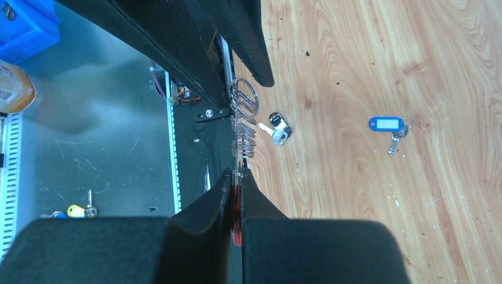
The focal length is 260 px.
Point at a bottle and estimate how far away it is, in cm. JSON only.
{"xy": [18, 92], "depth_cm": 49.9}
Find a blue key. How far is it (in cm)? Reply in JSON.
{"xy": [382, 123], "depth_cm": 38.5}
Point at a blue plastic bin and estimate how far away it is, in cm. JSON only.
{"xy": [32, 11], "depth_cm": 50.0}
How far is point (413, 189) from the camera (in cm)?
36.3
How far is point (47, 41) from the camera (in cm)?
53.7
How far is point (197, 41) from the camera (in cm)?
12.4
